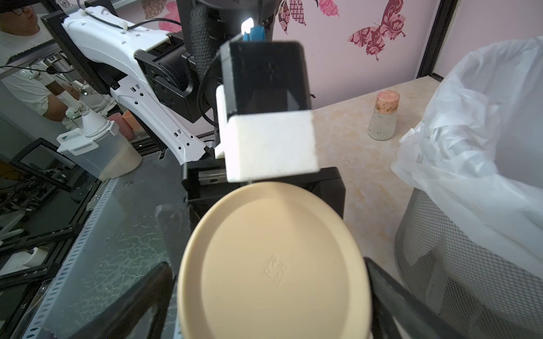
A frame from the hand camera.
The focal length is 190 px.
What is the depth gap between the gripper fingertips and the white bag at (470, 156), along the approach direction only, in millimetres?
~60 mm
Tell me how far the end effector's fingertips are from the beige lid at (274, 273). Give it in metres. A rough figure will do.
~0.02 m
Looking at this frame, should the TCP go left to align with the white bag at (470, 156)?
nope
